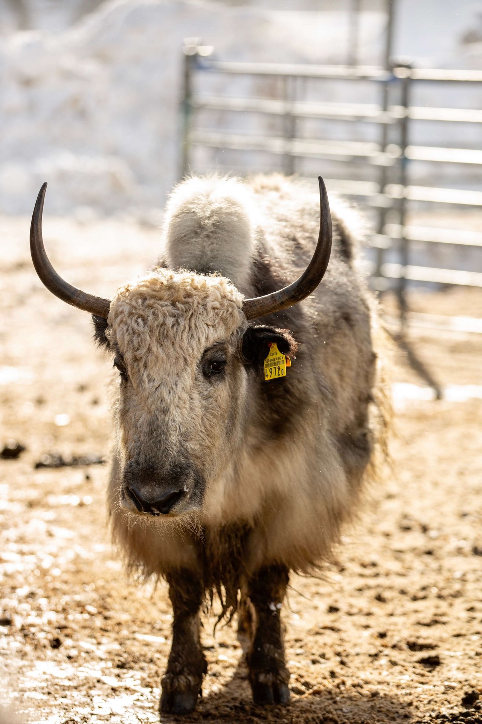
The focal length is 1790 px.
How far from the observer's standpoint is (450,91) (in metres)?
35.8

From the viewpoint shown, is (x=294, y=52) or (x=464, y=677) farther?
(x=294, y=52)

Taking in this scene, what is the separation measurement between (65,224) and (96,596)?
1850 centimetres

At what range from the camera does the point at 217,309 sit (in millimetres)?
6375

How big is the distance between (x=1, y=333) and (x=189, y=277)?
1145 cm

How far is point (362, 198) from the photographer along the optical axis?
24641 millimetres

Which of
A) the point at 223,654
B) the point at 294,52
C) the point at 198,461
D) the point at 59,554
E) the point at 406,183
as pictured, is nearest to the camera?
the point at 198,461

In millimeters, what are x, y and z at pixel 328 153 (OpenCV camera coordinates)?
(991, -2352, 20187)

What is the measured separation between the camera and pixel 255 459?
7062 mm

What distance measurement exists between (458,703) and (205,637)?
166cm

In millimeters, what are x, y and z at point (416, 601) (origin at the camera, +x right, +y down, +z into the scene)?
(863, 1179, 8812)

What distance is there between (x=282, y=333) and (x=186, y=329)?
486 mm

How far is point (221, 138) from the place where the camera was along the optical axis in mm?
21734

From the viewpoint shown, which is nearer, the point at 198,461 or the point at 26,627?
the point at 198,461

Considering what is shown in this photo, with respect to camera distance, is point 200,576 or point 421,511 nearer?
point 200,576

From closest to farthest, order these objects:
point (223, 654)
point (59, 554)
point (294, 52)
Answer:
point (223, 654), point (59, 554), point (294, 52)

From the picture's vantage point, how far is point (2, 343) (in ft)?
56.3

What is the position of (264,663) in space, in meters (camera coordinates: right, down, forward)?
(0.10, 1.21, 7.17)

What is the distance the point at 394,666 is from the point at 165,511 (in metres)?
2.16

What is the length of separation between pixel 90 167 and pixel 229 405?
23676 mm

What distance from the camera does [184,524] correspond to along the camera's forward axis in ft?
21.9

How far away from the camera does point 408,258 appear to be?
20.9m

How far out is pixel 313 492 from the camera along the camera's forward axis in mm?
7379
